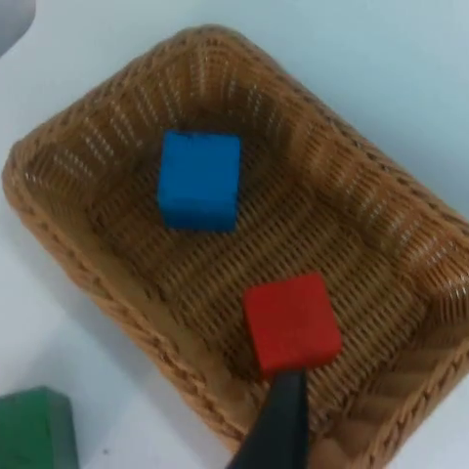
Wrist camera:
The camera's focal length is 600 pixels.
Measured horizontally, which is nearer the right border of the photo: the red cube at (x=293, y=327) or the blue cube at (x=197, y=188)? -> The red cube
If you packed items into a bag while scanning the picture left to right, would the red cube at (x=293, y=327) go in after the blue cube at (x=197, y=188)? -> Yes
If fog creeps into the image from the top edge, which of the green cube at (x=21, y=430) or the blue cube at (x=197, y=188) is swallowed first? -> The blue cube
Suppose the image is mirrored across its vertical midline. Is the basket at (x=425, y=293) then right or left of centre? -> Left
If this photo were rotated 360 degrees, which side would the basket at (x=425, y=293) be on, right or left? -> Right
